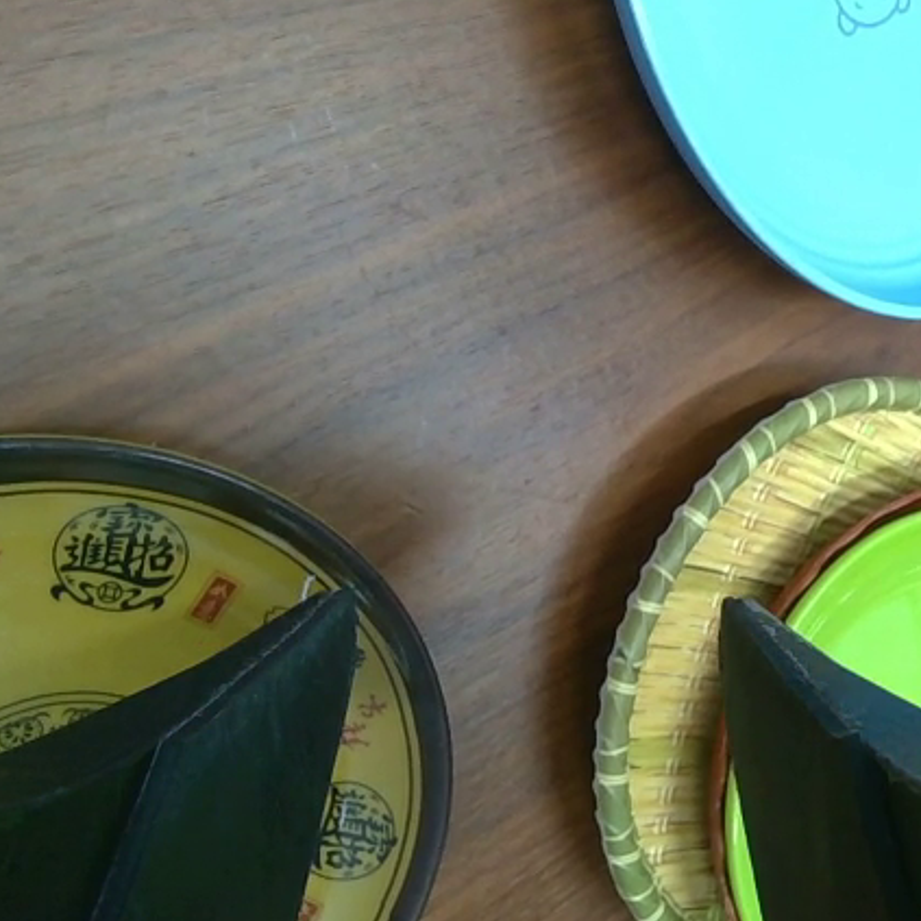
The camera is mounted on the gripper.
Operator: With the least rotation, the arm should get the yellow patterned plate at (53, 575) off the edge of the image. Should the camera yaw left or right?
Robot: Right
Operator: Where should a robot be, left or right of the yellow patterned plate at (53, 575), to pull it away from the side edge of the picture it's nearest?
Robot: Right
